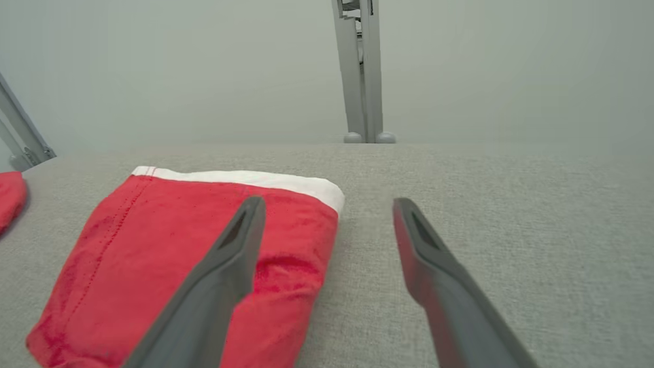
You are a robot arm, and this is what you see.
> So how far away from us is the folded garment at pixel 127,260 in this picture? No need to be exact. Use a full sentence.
From the viewpoint of this photo, the folded garment at pixel 127,260 is 192 millimetres away.
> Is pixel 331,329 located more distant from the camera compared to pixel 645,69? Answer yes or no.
No
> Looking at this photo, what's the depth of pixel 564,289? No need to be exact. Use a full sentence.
Along the camera's viewing axis, pixel 564,289 is 194 millimetres out.
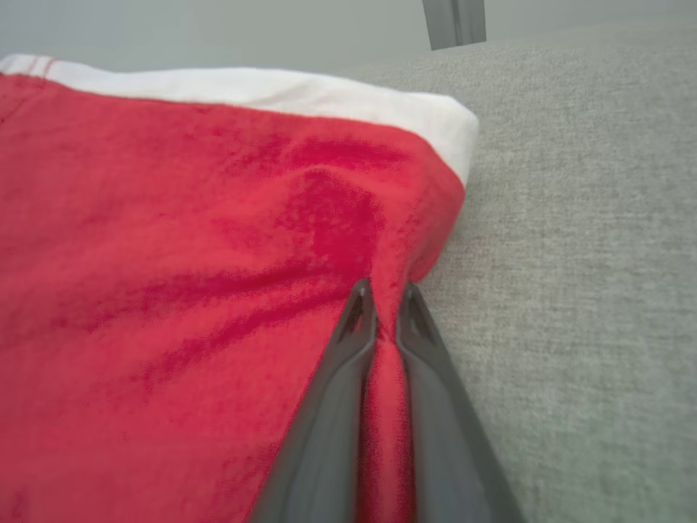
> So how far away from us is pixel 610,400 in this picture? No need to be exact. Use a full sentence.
From the viewpoint of this photo, pixel 610,400 is 70 millimetres away.
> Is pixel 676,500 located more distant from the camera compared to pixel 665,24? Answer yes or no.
No
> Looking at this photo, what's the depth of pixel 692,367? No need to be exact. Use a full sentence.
Along the camera's viewing axis, pixel 692,367 is 68 millimetres out.
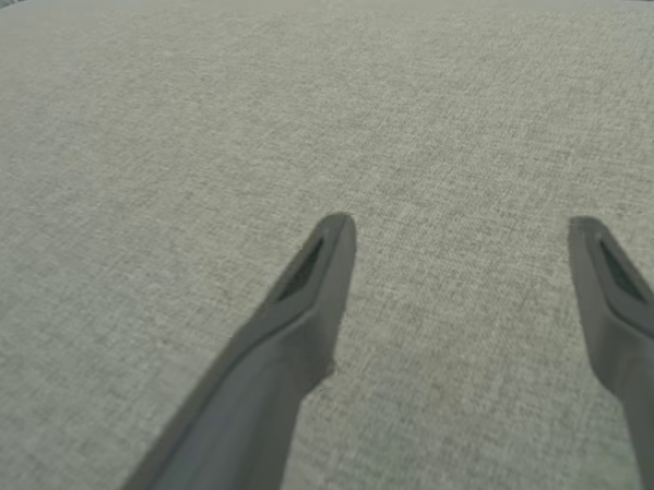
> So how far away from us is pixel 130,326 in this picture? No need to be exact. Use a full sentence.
From the viewpoint of this photo, pixel 130,326 is 156 millimetres away.
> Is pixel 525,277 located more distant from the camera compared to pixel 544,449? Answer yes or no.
Yes
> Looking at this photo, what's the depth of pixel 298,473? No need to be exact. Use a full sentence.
Along the camera's viewing axis, pixel 298,473 is 114 millimetres out.
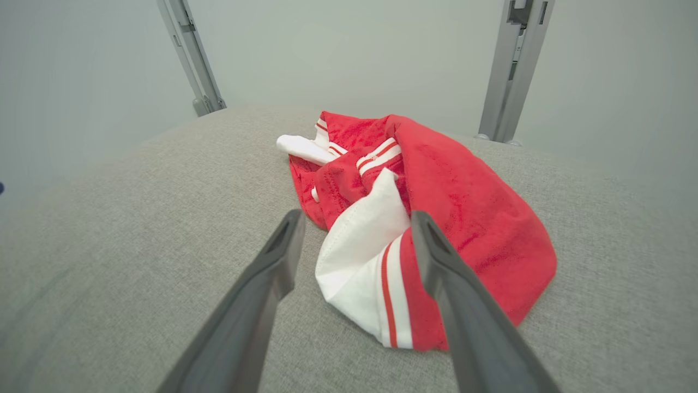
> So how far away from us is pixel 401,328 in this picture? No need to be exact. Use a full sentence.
From the viewpoint of this photo, pixel 401,328 is 146 millimetres away.
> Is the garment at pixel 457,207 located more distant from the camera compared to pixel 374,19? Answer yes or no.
No
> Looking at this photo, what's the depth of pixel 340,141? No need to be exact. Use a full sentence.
Along the camera's viewing axis, pixel 340,141 is 301 millimetres out.
